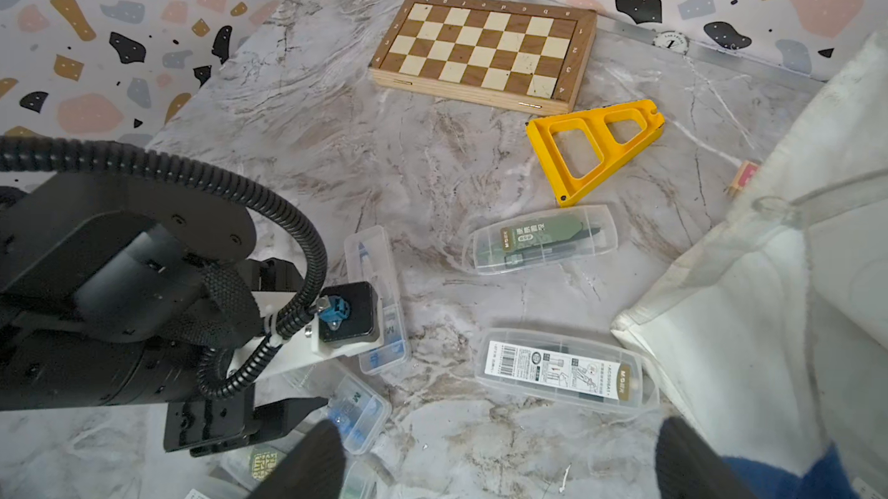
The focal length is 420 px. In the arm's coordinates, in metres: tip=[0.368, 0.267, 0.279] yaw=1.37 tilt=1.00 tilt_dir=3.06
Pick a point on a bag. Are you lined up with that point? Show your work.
Bag: pixel (882, 284)
Spot straight below the gripper: (562, 457)
Gap right in the image: about 0.223 m
Gap up in the image: about 0.096 m
Image right, in the arm's axes = (cos(yaw), sin(yaw)) = (cos(1.37), sin(1.37)) = (0.199, 0.980)
Image up, in the arm's axes = (-sin(yaw), cos(yaw)) = (-0.980, 0.199)
Move = gap right * image right + gap up * image up = 0.223 * (0.199, 0.980) + 0.096 * (-0.980, 0.199) = (-0.050, 0.238) m
Target = tip + move = (0.368, 0.267) + (-0.050, 0.238) = (0.318, 0.505) m
Distance to move = sqrt((-0.050)^2 + 0.238^2) = 0.243 m
Lined up (within 0.02 m)? 0.243 >= 0.02, so no
